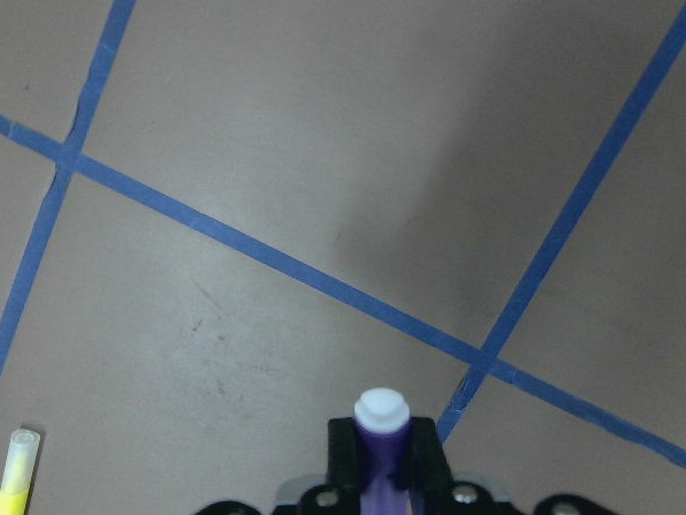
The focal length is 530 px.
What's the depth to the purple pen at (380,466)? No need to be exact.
13 cm.
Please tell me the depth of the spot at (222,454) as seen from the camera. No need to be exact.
31 cm.
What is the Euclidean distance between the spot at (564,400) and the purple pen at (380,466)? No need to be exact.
20 cm.
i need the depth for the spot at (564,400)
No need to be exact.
29 cm.
